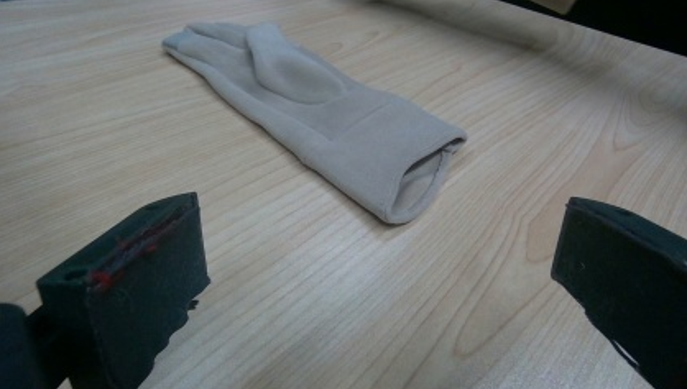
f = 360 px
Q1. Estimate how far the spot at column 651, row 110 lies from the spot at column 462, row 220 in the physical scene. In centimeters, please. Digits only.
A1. 21.3

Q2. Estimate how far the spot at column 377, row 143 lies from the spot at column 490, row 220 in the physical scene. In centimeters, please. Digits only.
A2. 7.5

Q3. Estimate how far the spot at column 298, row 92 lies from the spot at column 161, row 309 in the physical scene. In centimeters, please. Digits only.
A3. 19.1

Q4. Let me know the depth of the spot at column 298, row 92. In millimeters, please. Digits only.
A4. 237

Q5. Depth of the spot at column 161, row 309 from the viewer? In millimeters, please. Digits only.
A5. 69

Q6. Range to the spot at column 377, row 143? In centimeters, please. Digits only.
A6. 20.5

